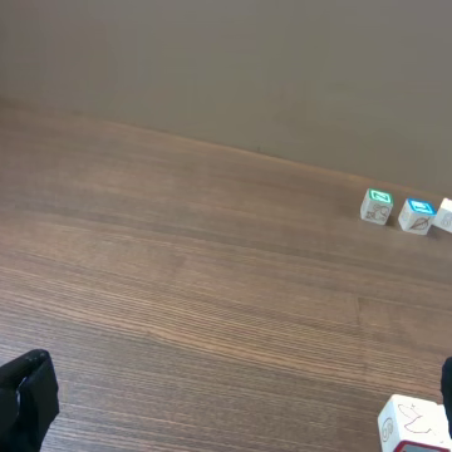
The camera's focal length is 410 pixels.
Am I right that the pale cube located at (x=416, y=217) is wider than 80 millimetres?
No.

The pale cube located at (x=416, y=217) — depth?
Roughly 489 millimetres.

